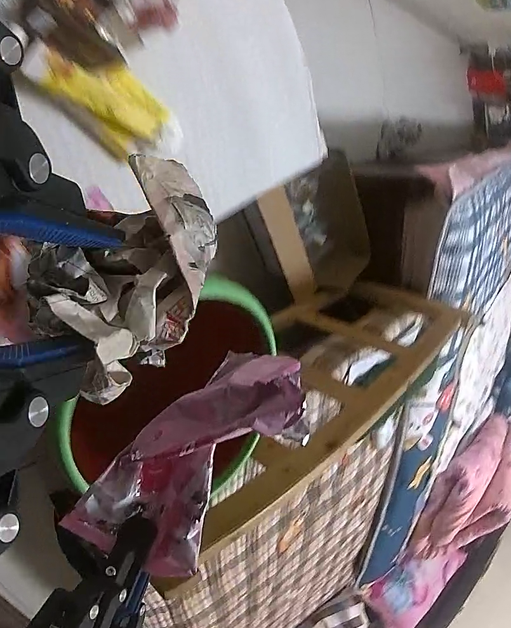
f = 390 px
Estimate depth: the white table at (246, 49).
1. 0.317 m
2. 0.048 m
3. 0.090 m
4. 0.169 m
1.
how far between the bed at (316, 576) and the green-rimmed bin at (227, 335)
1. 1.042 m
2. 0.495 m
1.
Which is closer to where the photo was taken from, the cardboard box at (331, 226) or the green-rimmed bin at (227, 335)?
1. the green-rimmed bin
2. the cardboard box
1.
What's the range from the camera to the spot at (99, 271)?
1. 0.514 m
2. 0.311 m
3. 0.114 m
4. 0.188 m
3.
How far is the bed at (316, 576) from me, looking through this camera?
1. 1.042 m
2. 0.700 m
1.
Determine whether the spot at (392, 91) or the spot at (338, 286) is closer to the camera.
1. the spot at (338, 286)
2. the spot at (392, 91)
1.
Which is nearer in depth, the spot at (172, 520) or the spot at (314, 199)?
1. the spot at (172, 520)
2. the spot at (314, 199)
1.
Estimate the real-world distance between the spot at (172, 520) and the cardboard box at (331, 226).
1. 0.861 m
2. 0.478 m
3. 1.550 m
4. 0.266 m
1.
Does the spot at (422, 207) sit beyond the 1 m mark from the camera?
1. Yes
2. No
2.
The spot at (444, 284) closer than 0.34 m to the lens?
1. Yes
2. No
2.
